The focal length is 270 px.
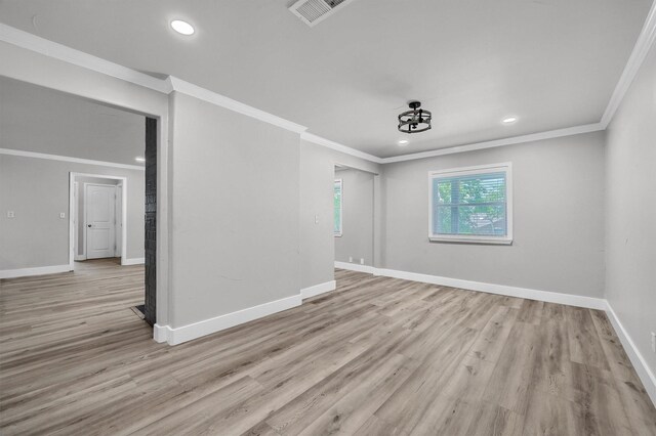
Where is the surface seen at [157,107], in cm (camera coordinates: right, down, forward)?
(-168, -108, 269)

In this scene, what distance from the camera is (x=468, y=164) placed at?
192 inches

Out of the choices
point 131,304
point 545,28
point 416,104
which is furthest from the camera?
point 131,304

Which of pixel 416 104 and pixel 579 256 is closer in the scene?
pixel 416 104

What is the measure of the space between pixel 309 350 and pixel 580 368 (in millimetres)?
2277

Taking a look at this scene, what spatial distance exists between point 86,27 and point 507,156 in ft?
17.4

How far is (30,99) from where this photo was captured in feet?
10.2

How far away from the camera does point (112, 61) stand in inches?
92.9

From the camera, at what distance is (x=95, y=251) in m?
8.20

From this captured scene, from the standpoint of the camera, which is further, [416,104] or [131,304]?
[131,304]

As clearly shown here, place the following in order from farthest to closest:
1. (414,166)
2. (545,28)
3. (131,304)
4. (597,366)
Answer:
(414,166) > (131,304) > (597,366) > (545,28)

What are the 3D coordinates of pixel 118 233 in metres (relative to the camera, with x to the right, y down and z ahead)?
(-6.53, 0.50, 8.55)

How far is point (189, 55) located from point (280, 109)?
3.98ft

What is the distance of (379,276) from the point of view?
583 cm

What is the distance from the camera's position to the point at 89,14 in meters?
1.82

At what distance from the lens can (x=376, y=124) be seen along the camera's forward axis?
12.7 feet

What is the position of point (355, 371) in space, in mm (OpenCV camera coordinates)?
(219, 1238, 2215)

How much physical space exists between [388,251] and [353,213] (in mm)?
1302

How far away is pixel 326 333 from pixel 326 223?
6.57 ft

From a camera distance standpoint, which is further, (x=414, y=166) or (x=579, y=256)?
(x=414, y=166)

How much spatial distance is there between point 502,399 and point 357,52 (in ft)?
9.09

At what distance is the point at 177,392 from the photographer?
191 cm

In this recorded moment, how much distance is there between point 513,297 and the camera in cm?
436
